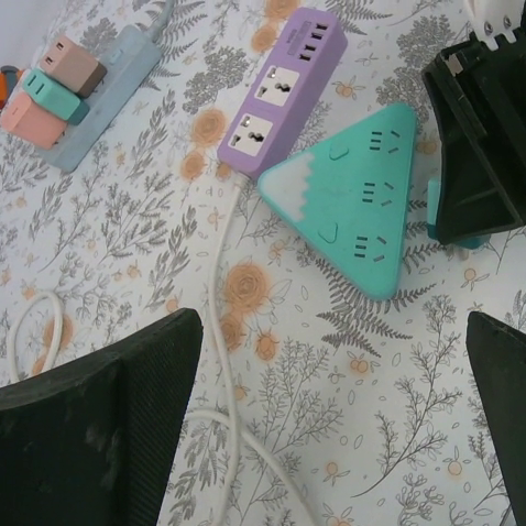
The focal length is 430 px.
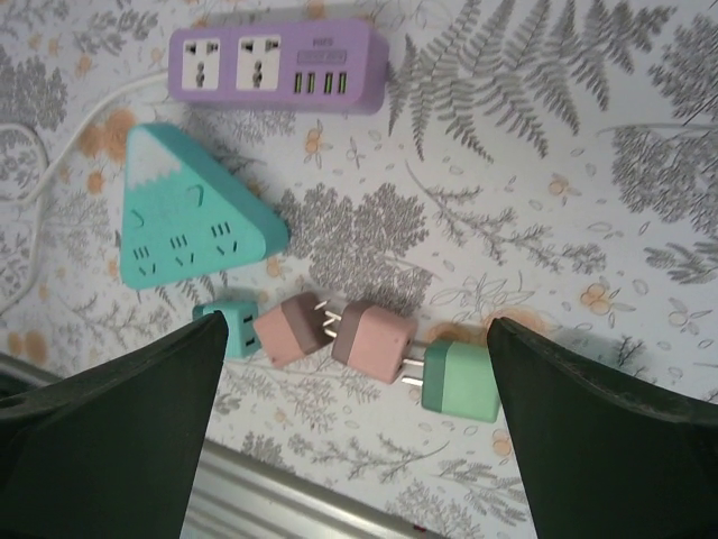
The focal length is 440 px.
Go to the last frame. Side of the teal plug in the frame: left.
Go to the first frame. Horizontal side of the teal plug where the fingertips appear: right
